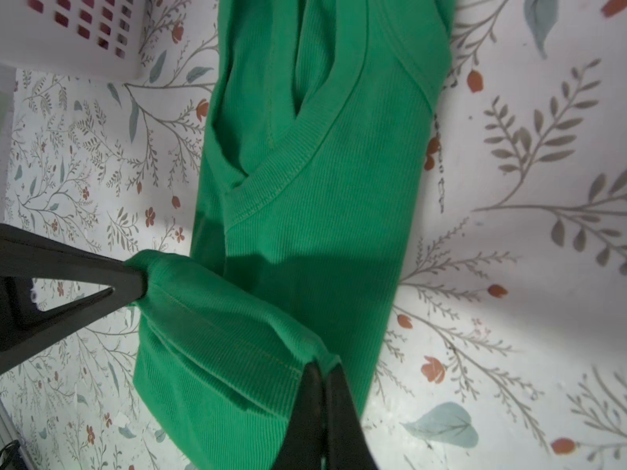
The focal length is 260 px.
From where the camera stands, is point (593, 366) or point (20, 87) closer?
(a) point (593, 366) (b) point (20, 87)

a

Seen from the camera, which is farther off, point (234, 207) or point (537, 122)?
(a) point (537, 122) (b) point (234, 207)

b

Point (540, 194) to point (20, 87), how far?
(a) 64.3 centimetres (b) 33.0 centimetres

a

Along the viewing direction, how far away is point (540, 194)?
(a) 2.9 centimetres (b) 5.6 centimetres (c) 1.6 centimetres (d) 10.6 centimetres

d

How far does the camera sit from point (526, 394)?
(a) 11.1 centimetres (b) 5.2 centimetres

a

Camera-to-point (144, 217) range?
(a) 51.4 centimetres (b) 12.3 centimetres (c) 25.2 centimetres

c

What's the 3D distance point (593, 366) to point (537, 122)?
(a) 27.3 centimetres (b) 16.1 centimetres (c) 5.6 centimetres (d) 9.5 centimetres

d

